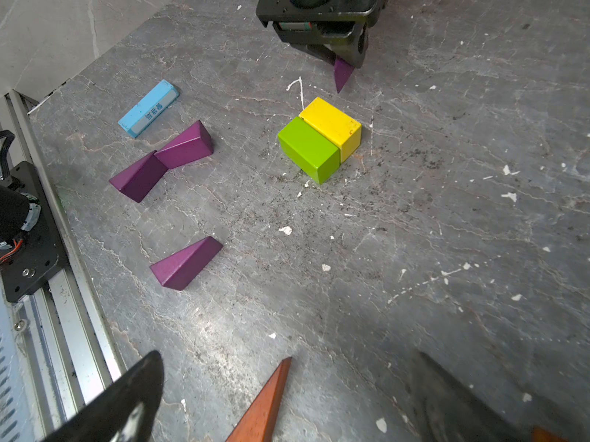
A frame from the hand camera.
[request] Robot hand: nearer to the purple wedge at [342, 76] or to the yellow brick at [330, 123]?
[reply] The yellow brick
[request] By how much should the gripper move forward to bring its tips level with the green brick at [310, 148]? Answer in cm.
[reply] 17.9 centimetres
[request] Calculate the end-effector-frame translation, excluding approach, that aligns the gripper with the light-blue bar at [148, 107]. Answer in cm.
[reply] Left 19.6 centimetres; up 6.7 centimetres
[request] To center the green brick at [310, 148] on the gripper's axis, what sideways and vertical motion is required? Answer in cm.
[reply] Right 1.6 centimetres; up 4.0 centimetres
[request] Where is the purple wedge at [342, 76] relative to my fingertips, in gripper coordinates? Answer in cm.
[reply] Right 5.0 centimetres; up 9.9 centimetres; forward 23.1 centimetres
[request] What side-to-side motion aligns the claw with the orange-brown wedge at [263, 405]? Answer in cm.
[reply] Left 2.0 centimetres
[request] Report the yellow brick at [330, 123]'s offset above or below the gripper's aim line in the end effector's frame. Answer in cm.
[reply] Up 6.0 centimetres
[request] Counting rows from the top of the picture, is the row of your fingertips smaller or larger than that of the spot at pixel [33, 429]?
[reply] Smaller
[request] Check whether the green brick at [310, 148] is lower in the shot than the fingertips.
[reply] No
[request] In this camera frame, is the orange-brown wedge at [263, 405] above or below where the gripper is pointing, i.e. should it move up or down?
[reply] Down
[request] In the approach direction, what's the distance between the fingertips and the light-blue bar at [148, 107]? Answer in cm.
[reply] 29.9 centimetres
